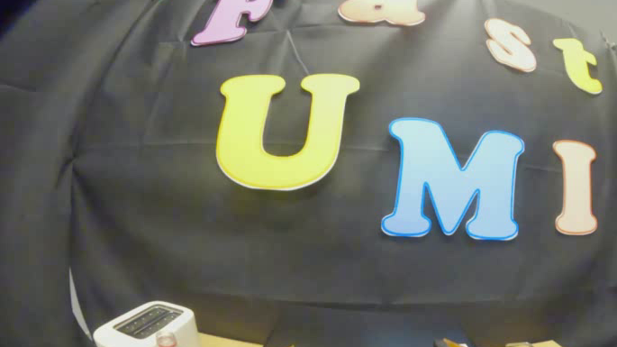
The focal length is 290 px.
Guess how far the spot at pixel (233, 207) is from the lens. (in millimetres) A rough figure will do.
Roughly 666 mm.
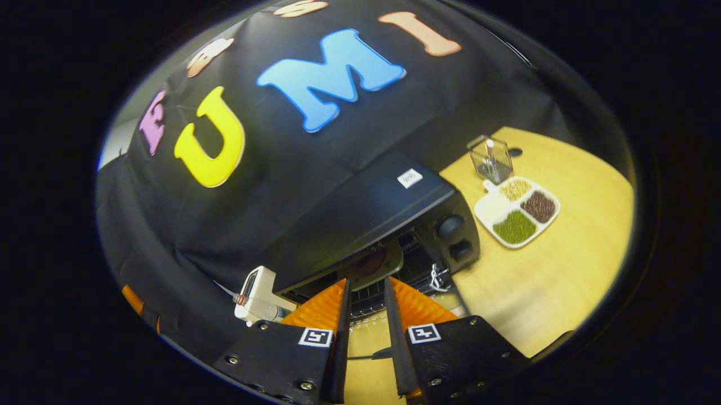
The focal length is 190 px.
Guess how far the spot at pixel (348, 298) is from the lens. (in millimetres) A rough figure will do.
Roughly 108 mm.
